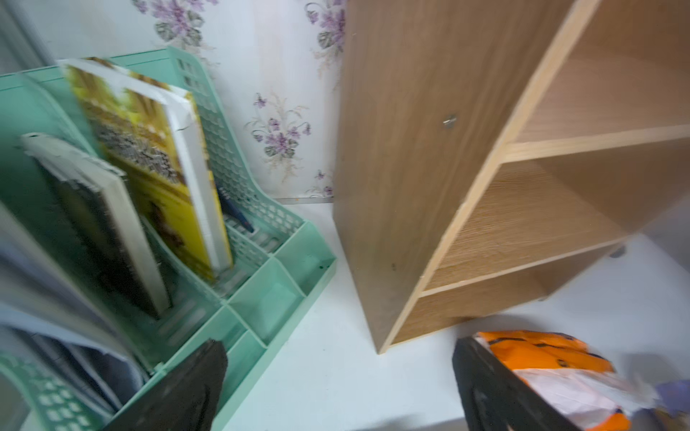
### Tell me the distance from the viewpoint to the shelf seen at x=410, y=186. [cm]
20.1 cm

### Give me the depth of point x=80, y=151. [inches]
10.5 in

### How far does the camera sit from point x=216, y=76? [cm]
40.1 cm

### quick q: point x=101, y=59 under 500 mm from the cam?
yes

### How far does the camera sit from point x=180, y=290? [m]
0.389 m

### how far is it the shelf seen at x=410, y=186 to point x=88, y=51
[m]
0.507 m

